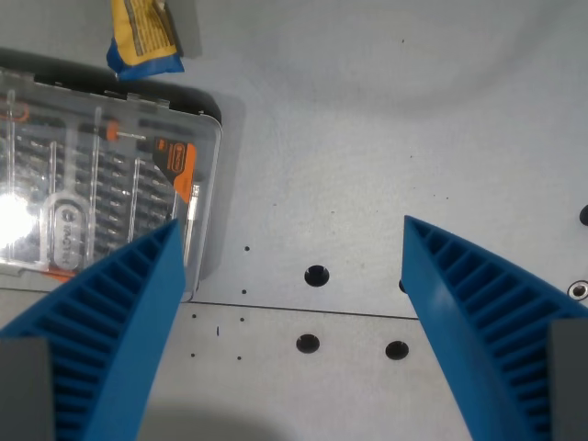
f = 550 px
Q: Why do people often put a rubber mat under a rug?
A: It stops the rug from slipping on a smooth floor.
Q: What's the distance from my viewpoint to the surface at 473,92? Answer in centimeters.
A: 35.0 cm.
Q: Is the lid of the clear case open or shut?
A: Shut
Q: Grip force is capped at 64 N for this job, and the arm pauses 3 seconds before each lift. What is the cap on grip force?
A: The grip force is capped at 64 N.
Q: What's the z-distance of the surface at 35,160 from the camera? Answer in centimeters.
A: 34.4 cm.
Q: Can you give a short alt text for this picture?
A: Blue gripper fingers above a grey table with a tool case
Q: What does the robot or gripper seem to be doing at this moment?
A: Hovering open over a work surface
